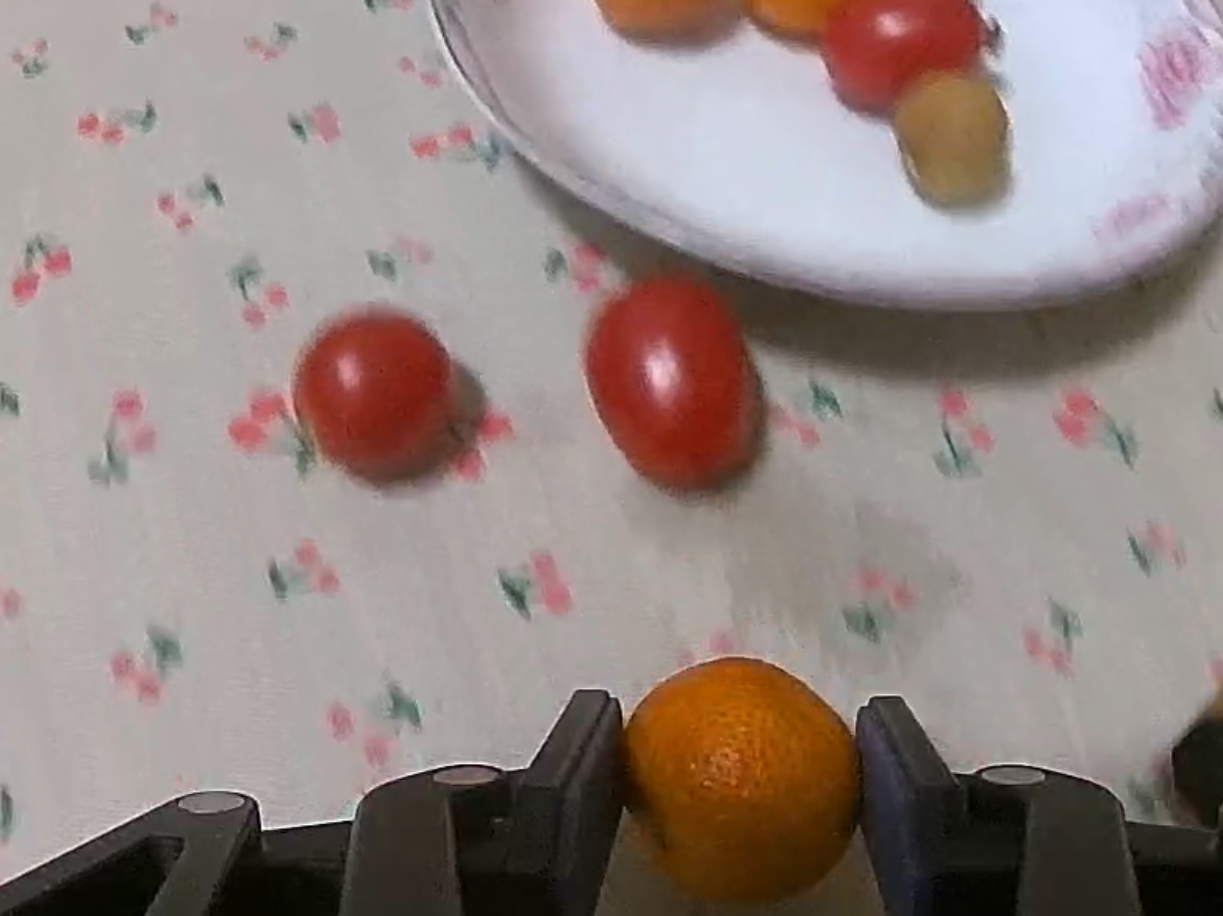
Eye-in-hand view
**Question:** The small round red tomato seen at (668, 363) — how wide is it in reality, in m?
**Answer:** Around 0.028 m across.

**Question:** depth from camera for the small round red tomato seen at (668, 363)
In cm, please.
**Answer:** 19.8 cm.

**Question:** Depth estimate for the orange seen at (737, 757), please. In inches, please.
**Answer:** Looks like 5.4 in.

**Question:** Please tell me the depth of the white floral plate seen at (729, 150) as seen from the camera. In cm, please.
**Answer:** Close to 25.0 cm.

